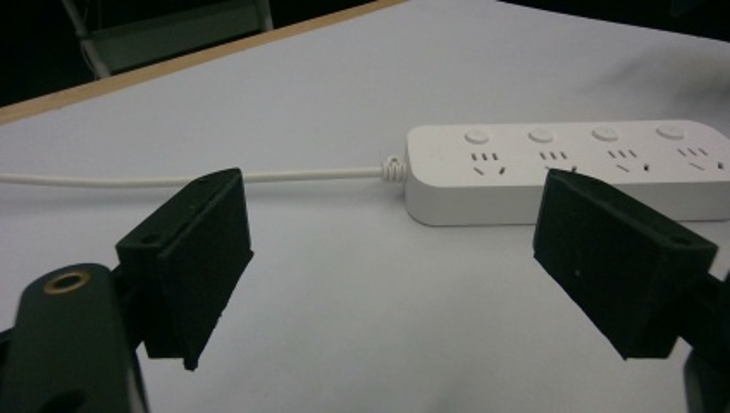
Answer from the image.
Input: Is the strip seen at (567, 147) less than 10 centimetres out from the lens? True or false? It may not be in the frame, in which case answer 'none'.
Output: False.
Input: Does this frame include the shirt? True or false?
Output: False.
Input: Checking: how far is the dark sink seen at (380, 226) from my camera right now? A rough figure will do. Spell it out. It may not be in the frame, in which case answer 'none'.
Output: none
Input: what is distance of the surface at (293, 97) to the camera
A rough figure will do. Spell it out.
Output: Thirty-seven centimetres.
